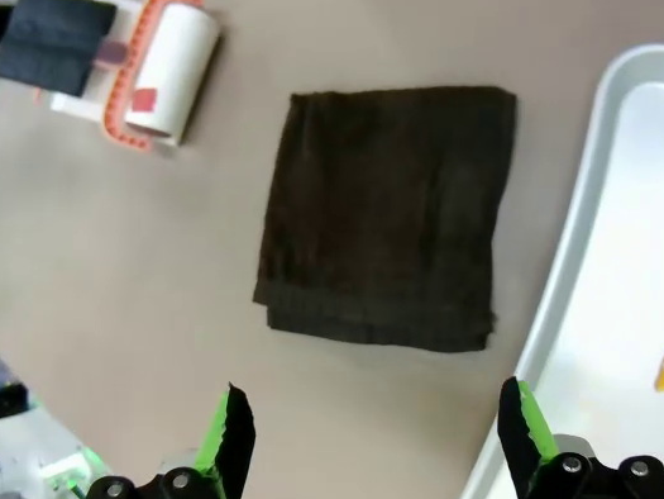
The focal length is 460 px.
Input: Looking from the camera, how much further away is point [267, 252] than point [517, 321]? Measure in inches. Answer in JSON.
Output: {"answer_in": 2.6}
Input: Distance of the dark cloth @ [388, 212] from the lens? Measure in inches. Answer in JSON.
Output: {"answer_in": 11.3}
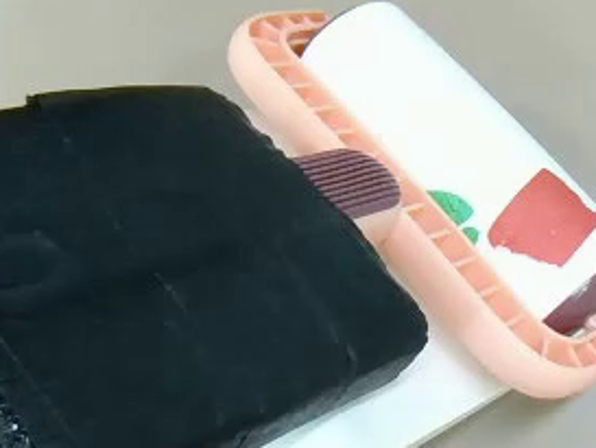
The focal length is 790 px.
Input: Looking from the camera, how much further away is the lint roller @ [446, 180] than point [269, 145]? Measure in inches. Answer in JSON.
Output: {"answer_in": 1.5}
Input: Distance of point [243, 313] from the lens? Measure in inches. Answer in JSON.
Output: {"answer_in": 5.1}
